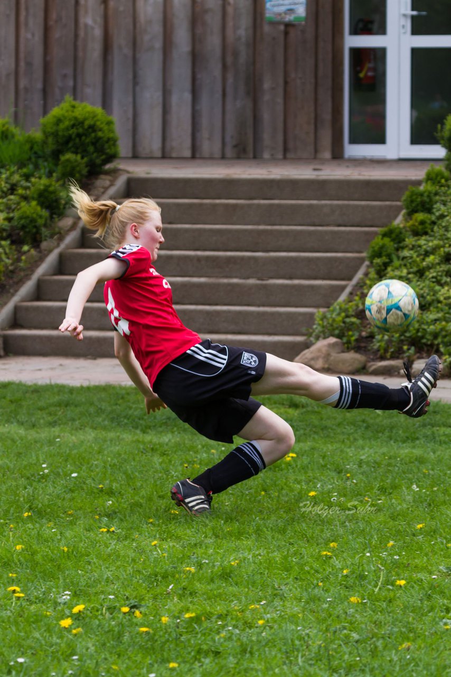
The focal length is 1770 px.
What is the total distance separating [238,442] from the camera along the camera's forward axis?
1238 centimetres

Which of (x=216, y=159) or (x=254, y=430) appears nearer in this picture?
(x=254, y=430)

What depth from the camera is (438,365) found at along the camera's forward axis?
9305mm

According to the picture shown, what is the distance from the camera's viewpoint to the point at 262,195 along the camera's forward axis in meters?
21.1

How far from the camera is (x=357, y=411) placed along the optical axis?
13484 millimetres

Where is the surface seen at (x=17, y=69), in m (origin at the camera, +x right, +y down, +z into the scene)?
(-3.17, -4.10, 27.02)

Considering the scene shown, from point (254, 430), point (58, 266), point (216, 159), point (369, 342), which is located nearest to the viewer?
point (254, 430)

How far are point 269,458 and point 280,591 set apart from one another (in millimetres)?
2173

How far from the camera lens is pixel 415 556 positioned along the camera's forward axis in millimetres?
7262

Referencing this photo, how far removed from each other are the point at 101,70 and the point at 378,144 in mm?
4297

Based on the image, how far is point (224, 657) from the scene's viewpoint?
5.54 m

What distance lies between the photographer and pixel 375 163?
25109 millimetres

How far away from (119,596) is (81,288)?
70.5 inches

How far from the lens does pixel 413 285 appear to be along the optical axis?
16.8 meters

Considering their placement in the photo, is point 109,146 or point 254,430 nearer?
point 254,430

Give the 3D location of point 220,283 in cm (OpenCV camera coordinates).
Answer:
(-5, -59, 1886)

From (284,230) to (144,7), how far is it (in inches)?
289

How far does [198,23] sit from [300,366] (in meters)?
17.8

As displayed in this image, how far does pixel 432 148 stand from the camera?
2645 centimetres

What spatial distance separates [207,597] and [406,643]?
1.03 meters

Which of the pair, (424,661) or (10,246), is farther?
(10,246)

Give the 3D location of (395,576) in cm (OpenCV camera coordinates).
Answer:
(65, 91, 680)

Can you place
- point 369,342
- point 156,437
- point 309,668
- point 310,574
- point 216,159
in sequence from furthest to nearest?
point 216,159
point 369,342
point 156,437
point 310,574
point 309,668
